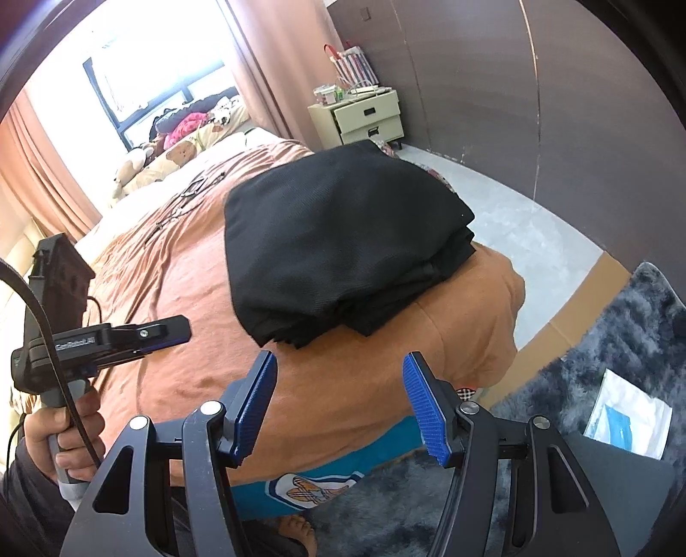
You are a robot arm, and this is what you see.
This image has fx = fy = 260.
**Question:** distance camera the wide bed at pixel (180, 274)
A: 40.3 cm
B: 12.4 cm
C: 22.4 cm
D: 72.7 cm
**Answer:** A

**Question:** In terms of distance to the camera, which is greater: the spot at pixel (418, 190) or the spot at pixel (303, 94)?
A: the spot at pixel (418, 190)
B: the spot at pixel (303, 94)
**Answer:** B

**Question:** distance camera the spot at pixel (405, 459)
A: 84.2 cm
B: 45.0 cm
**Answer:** B

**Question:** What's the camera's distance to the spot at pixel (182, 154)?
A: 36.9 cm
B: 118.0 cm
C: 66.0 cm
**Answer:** B

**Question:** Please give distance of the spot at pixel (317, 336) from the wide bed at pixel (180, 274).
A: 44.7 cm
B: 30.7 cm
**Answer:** B

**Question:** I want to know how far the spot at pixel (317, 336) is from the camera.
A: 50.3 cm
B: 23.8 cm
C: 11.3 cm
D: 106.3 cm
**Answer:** B

